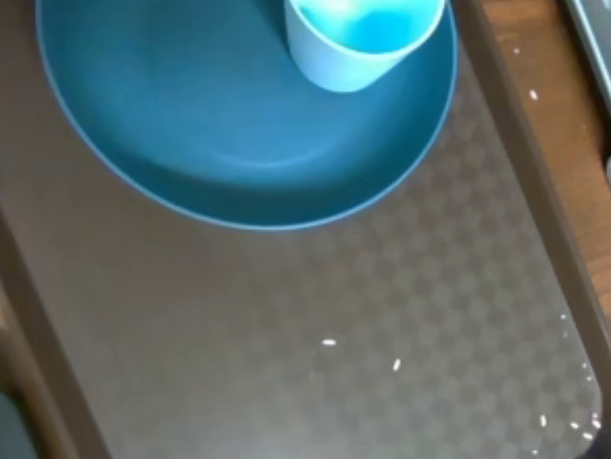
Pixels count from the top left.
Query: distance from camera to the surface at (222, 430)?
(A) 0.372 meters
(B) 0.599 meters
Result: (A) 0.372 meters
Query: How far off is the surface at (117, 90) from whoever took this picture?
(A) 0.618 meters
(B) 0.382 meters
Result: (B) 0.382 meters
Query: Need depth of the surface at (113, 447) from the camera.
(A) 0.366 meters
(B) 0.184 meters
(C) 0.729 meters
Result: (A) 0.366 meters
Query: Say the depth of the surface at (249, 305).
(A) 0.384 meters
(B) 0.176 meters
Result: (A) 0.384 meters
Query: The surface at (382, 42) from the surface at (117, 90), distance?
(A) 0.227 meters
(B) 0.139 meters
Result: (B) 0.139 meters
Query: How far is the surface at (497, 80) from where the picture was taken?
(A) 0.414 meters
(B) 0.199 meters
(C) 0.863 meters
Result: (A) 0.414 meters
